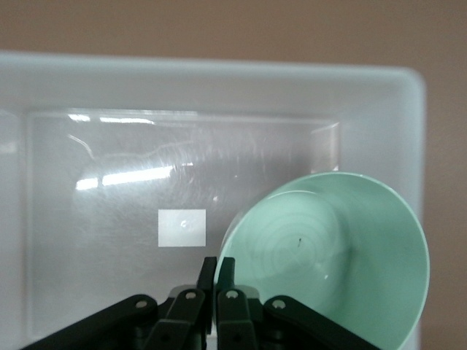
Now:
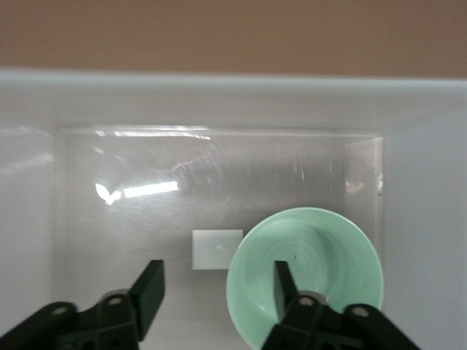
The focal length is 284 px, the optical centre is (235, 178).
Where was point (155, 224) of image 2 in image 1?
[123, 204]
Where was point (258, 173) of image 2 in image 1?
[222, 157]
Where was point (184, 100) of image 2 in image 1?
[144, 85]
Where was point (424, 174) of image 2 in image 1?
[370, 158]
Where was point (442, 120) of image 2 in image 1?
[384, 108]
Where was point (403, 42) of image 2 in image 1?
[361, 35]
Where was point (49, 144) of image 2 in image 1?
[17, 126]
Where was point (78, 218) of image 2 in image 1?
[47, 198]
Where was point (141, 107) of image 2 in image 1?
[104, 91]
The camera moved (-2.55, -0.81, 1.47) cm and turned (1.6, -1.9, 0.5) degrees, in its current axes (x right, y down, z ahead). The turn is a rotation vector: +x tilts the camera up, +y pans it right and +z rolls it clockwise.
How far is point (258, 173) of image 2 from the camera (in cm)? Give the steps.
Match in image 1: (222, 157)
Lens distortion: small
Corrected for the turn = (222, 157) rotated by (-1.6, 1.9, -0.5) degrees = (231, 165)
Shift in x = 231 - 258 = -27 px
Pixels from centre = 231 - 235 = -4 px
Depth = (focal length × move right - pixels from centre × move ahead) / shift = (284 × (-2.55) - (-4) × 1.47) / (-27) = (-724.2 - (-5.88)) / (-27) = -718.32 / (-27) = 26.6 cm
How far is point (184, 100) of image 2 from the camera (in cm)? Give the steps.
Match in image 1: (144, 85)
Lens distortion: small
Corrected for the turn = (144, 85) rotated by (-1.6, 1.9, -0.5) degrees = (154, 95)
Shift in x = 154 - 184 = -30 px
Pixels from centre = 154 - 235 = -81 px
Depth = (focal length × move right - pixels from centre × move ahead) / shift = (284 × (-2.55) - (-81) × 1.47) / (-30) = (-724.2 - (-119.07)) / (-30) = -605.13 / (-30) = 20.2 cm
